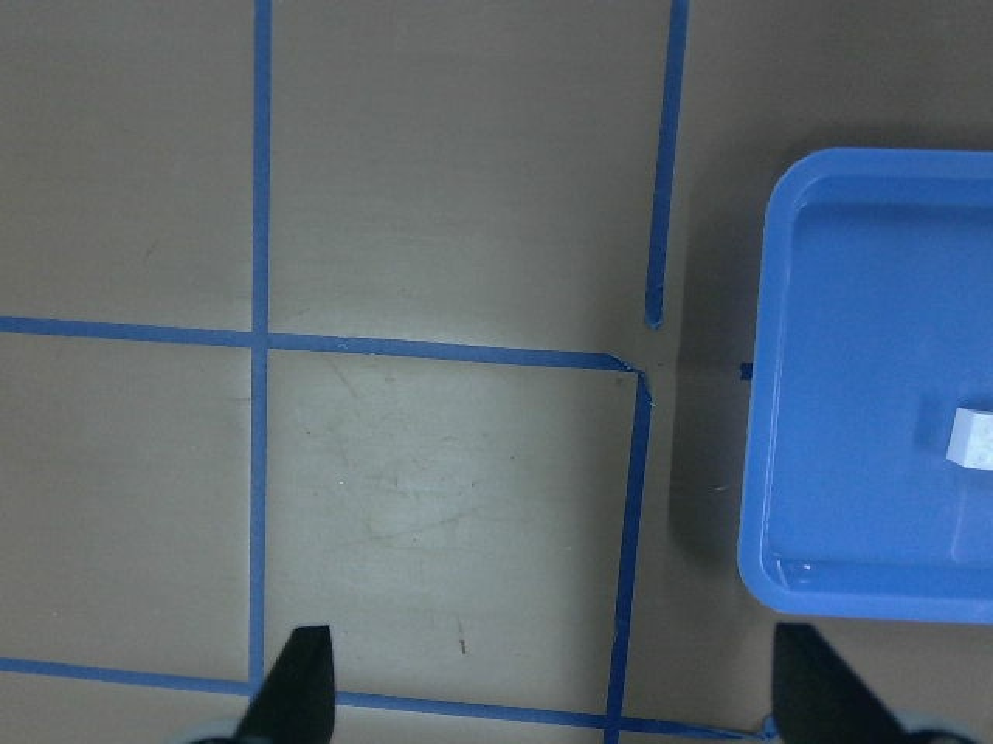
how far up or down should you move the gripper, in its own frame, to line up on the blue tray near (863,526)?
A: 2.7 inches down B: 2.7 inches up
A
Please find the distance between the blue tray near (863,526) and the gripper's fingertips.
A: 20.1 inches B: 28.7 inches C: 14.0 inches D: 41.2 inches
C
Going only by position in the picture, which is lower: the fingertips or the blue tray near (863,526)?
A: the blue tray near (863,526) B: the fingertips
B
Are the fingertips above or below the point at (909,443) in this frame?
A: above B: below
B
